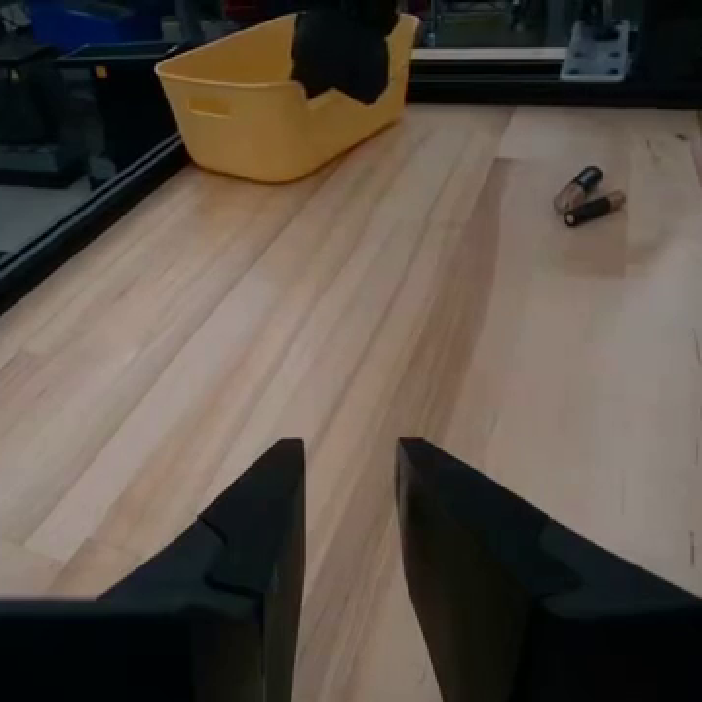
Which way should you move, and how far in each direction, so you point directly at the black-and-copper battery at column 584, row 184, in cm? Answer: right by 18 / up by 2
How far does the hand need to go straight ahead to be even with the black-and-copper battery at column 584, row 184, in cm? Leave out the unit. Answer: 33
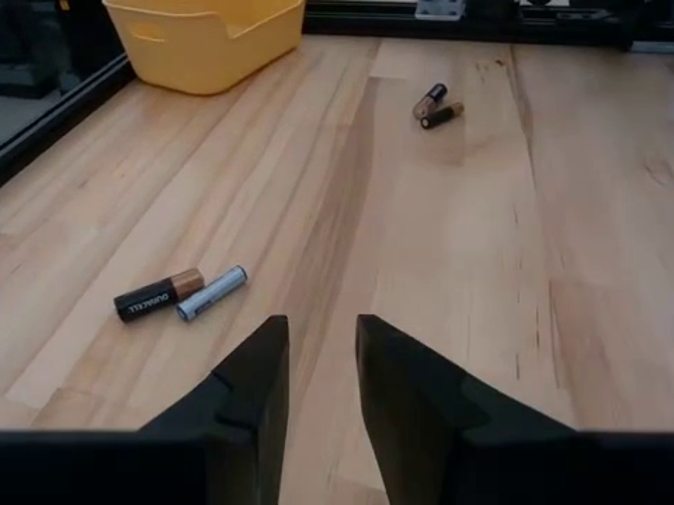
How far does the hand need to go straight ahead to be even with the small battery at column 191, row 307, in cm? Leave out the unit. Answer: 12
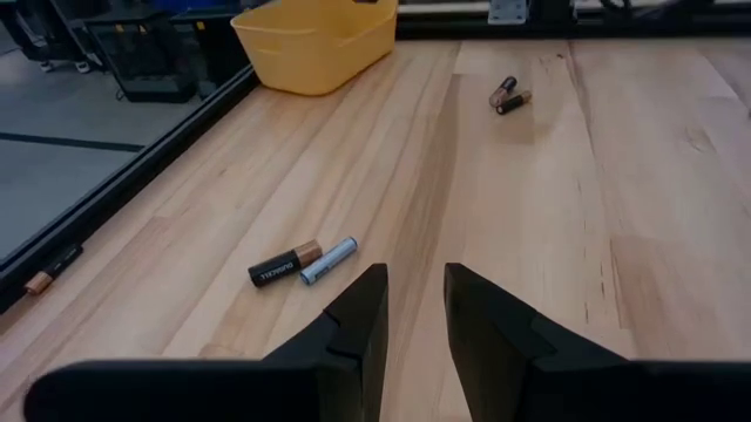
How far does the hand need to go straight ahead to be even with the small battery at column 345, row 247, in cm? Leave out the unit. Answer: 14
